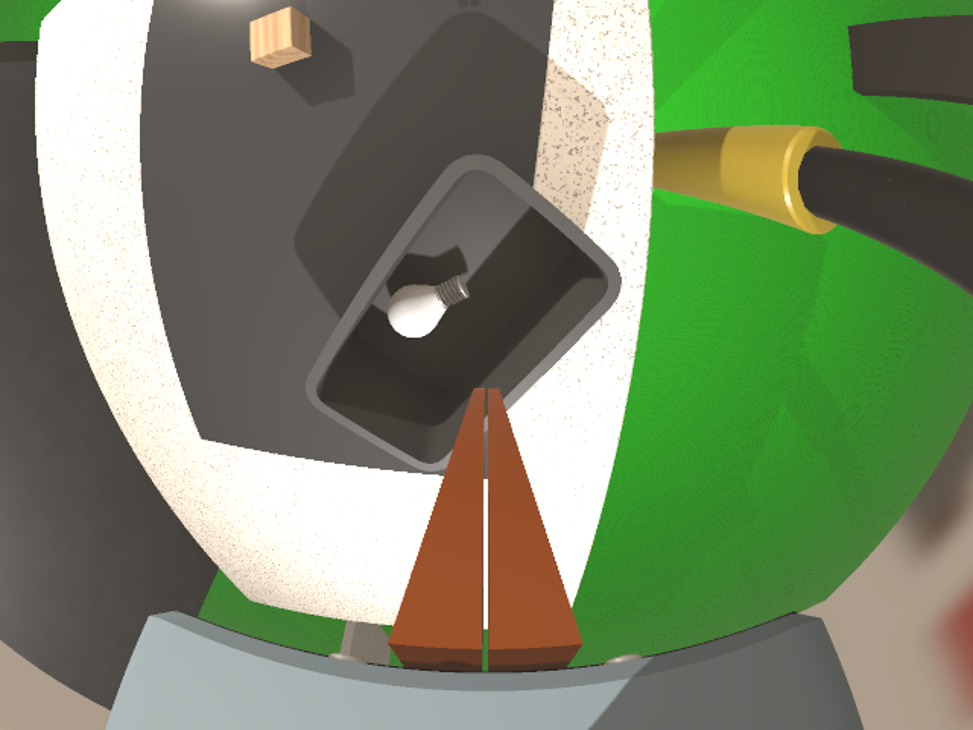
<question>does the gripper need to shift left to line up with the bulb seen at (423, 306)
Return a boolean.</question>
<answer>true</answer>
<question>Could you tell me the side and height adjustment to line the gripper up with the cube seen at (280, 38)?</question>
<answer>left by 5.0 inches, up by 6.6 inches</answer>
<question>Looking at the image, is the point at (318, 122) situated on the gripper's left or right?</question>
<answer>left</answer>
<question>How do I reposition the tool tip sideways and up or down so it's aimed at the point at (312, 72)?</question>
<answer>left by 4.6 inches, up by 5.8 inches</answer>
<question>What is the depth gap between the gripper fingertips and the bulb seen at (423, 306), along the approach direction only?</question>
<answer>4.7 inches</answer>
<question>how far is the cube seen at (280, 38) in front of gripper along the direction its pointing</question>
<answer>4.9 inches</answer>
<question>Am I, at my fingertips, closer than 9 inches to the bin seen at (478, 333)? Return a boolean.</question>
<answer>true</answer>
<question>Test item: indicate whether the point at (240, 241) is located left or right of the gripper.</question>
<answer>left</answer>
